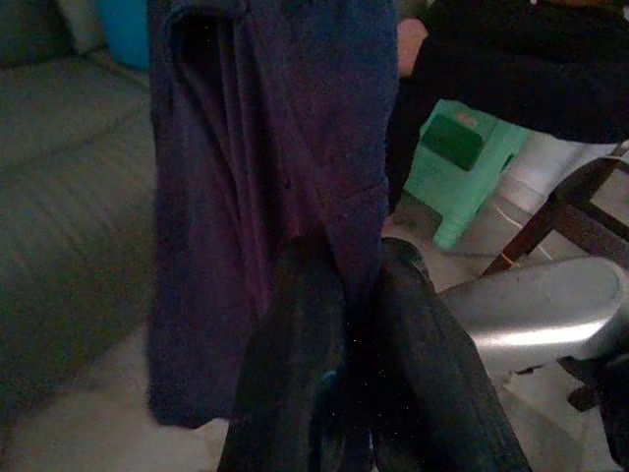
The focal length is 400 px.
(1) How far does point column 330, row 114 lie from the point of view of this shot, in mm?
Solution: Around 73 mm.
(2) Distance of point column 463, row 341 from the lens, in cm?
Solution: About 6.2 cm from the camera.
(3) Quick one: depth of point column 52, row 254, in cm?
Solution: About 47.4 cm from the camera.
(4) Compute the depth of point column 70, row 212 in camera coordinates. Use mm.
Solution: Maybe 485 mm.
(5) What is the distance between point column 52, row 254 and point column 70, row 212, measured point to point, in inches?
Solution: It comes to 2.1 in.
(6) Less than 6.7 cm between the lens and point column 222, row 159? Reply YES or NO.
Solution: NO
